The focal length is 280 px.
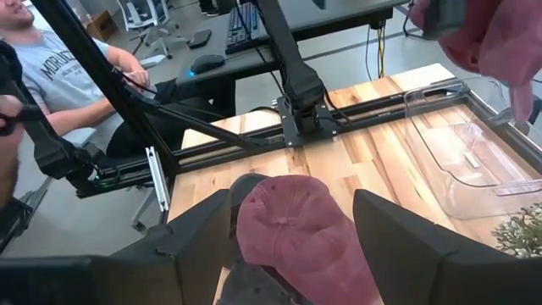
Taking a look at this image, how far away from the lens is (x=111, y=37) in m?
4.168

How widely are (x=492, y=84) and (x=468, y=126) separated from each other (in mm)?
125

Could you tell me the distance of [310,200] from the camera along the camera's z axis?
0.474 meters

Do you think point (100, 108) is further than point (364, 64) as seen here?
No

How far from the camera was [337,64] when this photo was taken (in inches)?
97.42

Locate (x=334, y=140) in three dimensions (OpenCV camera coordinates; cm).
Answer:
(15.9, -3.4, 66.2)

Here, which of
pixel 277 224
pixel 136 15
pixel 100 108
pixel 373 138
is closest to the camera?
pixel 277 224

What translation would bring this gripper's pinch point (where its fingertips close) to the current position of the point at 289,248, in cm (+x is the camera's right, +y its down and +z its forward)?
(1.9, 11.8, 28.9)

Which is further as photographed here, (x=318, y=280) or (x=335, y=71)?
(x=335, y=71)

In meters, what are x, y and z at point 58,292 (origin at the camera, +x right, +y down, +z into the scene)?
(-0.027, 0.018, 0.035)

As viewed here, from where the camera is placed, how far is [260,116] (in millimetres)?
797

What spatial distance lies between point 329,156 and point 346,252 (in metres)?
0.265

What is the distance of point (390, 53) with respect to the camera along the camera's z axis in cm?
238.9

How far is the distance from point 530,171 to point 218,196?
0.620m

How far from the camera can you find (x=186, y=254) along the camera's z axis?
60mm

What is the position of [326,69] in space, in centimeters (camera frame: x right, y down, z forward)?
(52.0, -77.2, 247.9)

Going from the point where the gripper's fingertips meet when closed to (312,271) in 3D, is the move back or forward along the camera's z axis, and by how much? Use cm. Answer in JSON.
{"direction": "forward", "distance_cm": 29.1}

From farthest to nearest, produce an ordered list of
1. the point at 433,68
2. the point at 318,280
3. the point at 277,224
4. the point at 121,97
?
the point at 433,68 → the point at 121,97 → the point at 277,224 → the point at 318,280

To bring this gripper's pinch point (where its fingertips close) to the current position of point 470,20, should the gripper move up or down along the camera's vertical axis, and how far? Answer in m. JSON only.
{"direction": "up", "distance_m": 0.153}

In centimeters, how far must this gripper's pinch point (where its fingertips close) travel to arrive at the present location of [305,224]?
36.6

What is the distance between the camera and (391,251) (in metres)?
0.080

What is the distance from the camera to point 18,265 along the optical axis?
34 millimetres

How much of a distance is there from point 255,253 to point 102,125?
1.169 metres

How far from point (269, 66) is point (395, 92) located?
40.9cm

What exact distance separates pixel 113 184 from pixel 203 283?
0.779 metres

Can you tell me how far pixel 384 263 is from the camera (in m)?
0.084
